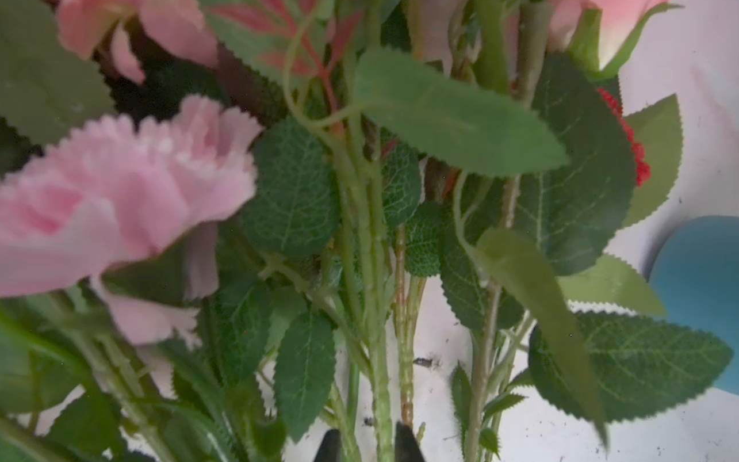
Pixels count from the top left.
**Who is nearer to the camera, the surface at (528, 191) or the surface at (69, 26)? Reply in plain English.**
Of the surface at (528, 191) and the surface at (69, 26), nearest the camera position is the surface at (69, 26).

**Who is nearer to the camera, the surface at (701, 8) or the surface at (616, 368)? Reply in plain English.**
Of the surface at (701, 8) and the surface at (616, 368), nearest the camera position is the surface at (616, 368).

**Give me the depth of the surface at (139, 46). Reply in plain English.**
The picture puts the surface at (139, 46) at a depth of 9.3cm.

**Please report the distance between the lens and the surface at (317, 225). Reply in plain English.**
Looking through the camera, the surface at (317, 225) is about 10.5cm away.

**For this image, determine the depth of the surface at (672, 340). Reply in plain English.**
The camera is separated from the surface at (672, 340) by 11.0cm.

